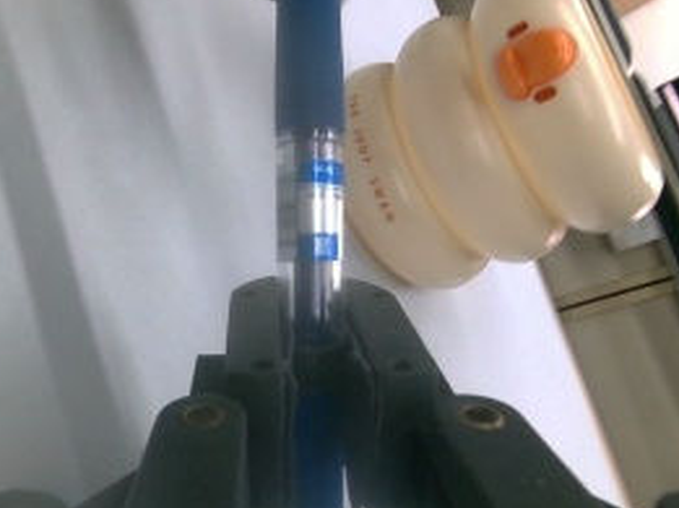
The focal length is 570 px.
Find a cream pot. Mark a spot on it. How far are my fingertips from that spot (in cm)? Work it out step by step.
Where the fingertips would meet: at (304, 323), depth ≈ 11.2 cm
Cream pot: at (490, 149), depth ≈ 18.6 cm
Forward = object depth - fingertip depth = 18.6 - 11.2 = 7.4 cm
Right of the fingertips ≈ 6.8 cm
Down from the fingertips ≈ -5.3 cm
Straight-line distance = sqrt(forward^2 + right^2 + down^2) = sqrt(7.4^2 + 6.8^2 + (-5.3)^2) = 11.4 cm
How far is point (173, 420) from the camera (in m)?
0.07
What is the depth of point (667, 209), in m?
0.94
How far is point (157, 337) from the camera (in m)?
0.14
